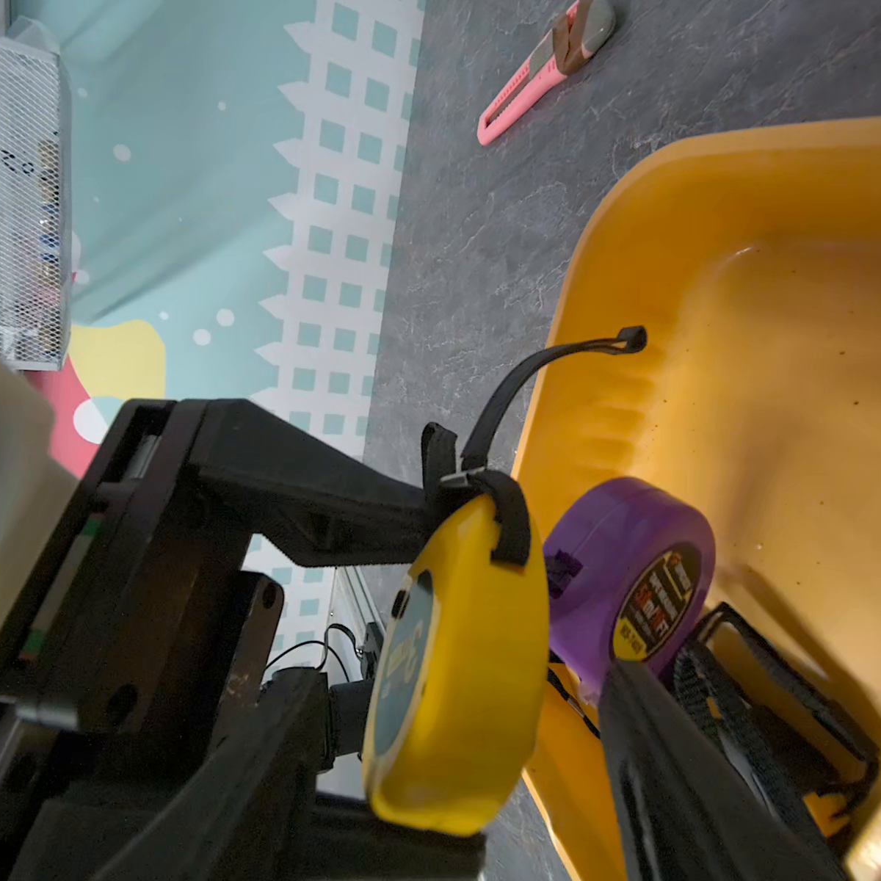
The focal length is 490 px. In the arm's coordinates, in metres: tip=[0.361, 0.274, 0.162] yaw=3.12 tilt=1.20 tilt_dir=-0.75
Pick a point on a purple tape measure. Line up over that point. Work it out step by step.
Purple tape measure: pixel (630, 548)
Going straight down, the gripper lands at: (871, 642)
Gap right in the picture ≈ -0.030 m
Gap up in the picture ≈ 0.027 m
Picture right, in the arm's axes = (cos(yaw), sin(yaw)) = (cos(3.12), sin(3.12)) = (-1.000, 0.022)
Picture up, in the arm's axes = (-sin(yaw), cos(yaw)) = (-0.022, -1.000)
Move = gap right × picture right + gap up × picture up = -0.030 × (-1.000, 0.022) + 0.027 × (-0.022, -1.000) = (0.029, -0.028) m
New position = tip + move = (0.361, 0.274) + (0.029, -0.028) = (0.390, 0.246) m
Length of the move = √(0.029² + (-0.028)²) = 0.040 m
Lined up before the move (within 0.02 m)? 0.040 ≥ 0.02, so no
